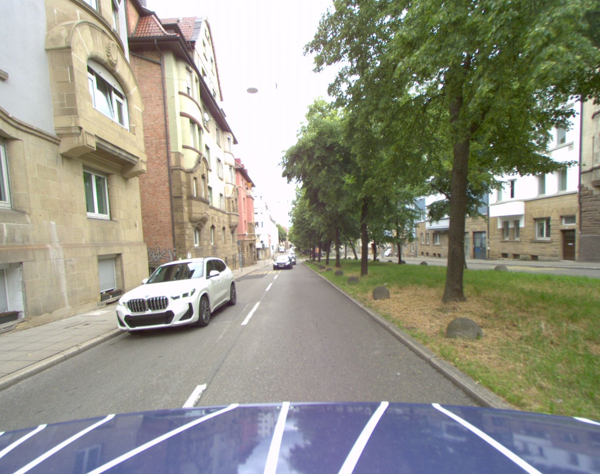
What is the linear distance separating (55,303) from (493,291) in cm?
1212

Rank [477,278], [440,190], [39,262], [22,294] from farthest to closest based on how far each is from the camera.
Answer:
1. [440,190]
2. [477,278]
3. [39,262]
4. [22,294]

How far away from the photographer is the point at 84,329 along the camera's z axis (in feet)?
23.3

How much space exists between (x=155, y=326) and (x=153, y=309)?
0.35m

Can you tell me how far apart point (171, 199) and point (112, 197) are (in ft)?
22.0

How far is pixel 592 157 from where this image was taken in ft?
62.3

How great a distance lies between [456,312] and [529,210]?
2286cm

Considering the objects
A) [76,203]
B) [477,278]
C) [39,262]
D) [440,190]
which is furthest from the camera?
[440,190]

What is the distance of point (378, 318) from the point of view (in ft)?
23.2

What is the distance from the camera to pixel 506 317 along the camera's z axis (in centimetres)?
575

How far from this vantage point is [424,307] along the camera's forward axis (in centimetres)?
751

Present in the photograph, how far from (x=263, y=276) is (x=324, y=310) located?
46.5 ft

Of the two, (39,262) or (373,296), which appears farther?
(373,296)

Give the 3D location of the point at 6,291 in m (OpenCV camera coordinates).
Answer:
(-7.03, 1.31, 6.56)

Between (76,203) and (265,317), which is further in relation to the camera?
(76,203)

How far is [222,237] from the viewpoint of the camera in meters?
26.6

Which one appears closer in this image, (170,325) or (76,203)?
(170,325)

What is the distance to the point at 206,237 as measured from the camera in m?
21.7

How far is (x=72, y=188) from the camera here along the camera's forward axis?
8693mm

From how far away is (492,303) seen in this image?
23.7ft

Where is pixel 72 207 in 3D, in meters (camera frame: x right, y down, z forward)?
(-6.93, -0.89, 8.61)

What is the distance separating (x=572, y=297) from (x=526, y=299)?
3.51 ft

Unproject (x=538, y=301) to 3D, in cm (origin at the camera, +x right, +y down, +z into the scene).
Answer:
(554, 152, 699)
